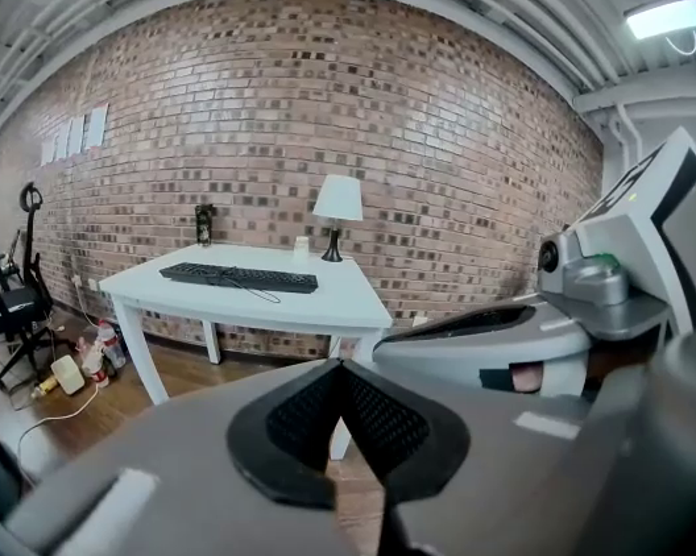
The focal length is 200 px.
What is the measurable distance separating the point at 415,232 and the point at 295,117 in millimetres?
839

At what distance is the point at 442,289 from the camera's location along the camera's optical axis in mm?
1162

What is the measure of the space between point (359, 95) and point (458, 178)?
2.239 feet

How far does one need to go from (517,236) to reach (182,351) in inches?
95.28

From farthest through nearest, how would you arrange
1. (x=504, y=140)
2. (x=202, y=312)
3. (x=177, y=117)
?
(x=504, y=140) > (x=177, y=117) > (x=202, y=312)

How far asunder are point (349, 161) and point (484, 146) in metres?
0.831

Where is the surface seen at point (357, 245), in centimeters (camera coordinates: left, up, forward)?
(-5.1, 16.5, 100.4)

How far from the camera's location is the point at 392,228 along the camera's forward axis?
3.274 ft

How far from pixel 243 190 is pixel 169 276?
582 millimetres

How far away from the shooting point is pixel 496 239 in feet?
3.650

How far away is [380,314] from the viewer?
1.555 feet

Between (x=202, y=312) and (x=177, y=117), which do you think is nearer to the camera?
(x=202, y=312)

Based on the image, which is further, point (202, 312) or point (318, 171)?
point (318, 171)

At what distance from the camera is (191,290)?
0.421 meters

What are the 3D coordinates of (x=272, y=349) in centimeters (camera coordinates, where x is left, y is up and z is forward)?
(46.3, -45.0, 115.1)

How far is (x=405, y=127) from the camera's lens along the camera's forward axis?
0.834 meters

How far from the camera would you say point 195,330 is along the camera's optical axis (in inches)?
41.30

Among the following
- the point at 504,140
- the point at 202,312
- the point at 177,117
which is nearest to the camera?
the point at 202,312

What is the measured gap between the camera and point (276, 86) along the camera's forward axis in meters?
0.682

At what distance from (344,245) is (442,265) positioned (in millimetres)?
587

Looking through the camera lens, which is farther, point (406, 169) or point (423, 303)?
point (423, 303)

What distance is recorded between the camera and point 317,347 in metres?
1.178

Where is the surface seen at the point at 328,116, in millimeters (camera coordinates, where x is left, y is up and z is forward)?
(84, 767, 775)
